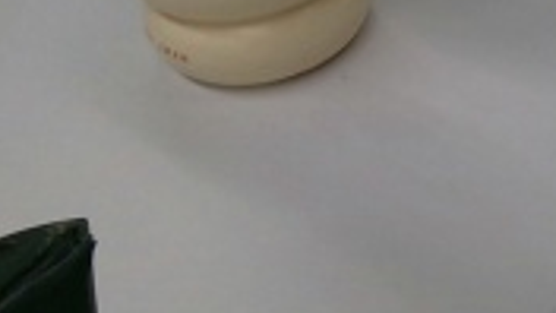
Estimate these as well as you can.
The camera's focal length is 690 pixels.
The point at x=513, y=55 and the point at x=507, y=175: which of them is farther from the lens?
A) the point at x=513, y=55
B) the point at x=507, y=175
A
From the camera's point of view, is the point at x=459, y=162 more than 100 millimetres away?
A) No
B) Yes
B
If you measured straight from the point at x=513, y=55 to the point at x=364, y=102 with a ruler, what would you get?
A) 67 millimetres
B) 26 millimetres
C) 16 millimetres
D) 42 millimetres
A
